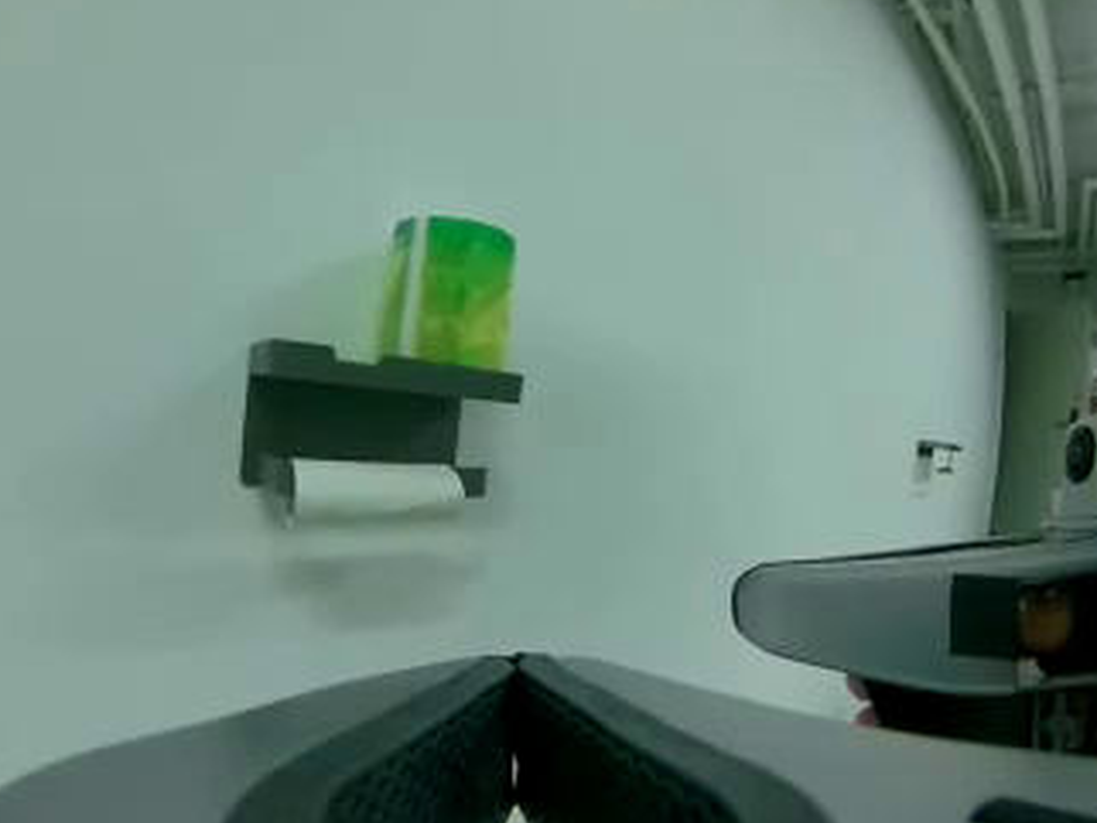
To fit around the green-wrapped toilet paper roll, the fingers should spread 81 mm.
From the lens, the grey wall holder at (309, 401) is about 357 mm away.
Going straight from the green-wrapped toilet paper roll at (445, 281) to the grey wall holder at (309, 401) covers 135 mm.
